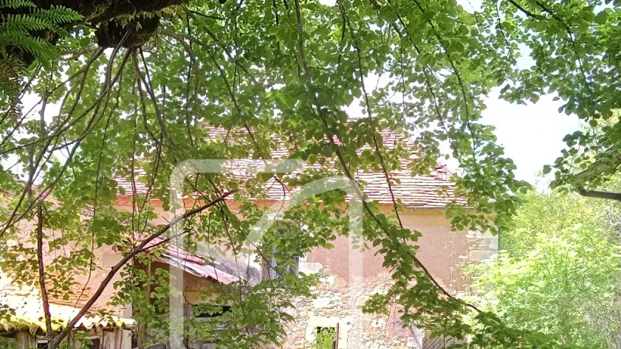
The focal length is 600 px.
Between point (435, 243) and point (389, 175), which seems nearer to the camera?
point (389, 175)

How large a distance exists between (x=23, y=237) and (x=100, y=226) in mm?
1131

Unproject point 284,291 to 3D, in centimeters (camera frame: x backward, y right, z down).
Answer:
(-416, -20, 84)

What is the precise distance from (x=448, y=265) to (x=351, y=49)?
7.46 m

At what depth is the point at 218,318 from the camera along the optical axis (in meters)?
4.29

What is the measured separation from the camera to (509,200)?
393 cm

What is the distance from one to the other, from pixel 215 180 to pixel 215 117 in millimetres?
489

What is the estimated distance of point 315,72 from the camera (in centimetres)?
426

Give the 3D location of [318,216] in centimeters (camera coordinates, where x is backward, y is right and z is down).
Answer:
(-424, 4, 32)

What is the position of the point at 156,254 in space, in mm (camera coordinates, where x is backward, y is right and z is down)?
(-3029, -806, 422)

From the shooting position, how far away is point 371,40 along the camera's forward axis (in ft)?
15.5

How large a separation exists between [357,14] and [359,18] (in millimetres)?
76

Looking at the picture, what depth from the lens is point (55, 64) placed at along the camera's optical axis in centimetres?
344

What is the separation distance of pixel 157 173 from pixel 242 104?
2.75 ft

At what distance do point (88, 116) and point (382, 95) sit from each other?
2.28 m

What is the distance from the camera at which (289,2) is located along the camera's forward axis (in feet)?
17.8

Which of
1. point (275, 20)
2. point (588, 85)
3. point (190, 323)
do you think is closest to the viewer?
point (588, 85)

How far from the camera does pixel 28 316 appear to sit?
6036 mm

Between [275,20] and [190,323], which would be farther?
[275,20]

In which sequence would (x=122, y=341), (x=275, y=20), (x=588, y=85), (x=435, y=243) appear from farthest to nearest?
1. (x=435, y=243)
2. (x=122, y=341)
3. (x=275, y=20)
4. (x=588, y=85)

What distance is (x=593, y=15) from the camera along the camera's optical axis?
12.9ft

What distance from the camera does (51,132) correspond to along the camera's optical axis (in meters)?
3.30

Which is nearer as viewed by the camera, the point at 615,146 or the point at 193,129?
the point at 615,146
